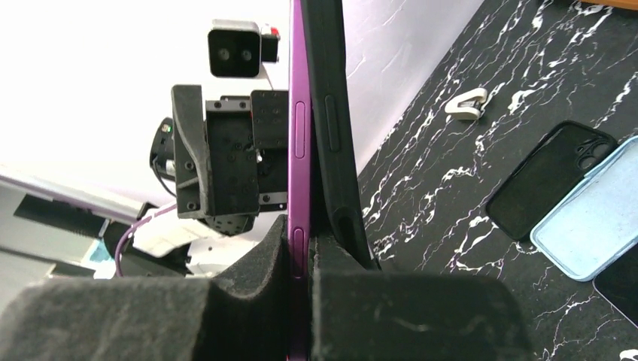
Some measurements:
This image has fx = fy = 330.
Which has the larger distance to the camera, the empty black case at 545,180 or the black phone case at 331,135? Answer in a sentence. Measured from the camera, the farther of the empty black case at 545,180 and the black phone case at 331,135 is the empty black case.
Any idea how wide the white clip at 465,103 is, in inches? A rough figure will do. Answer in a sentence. The width across the white clip at 465,103 works out to 2 in.
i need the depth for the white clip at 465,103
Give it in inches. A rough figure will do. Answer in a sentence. The white clip at 465,103 lies at roughly 21 in from the camera.
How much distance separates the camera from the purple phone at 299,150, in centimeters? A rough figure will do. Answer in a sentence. The depth of the purple phone at 299,150 is 10 cm.
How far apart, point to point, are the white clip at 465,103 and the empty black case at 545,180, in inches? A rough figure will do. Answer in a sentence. The segment joining the white clip at 465,103 and the empty black case at 545,180 has a length of 8 in.
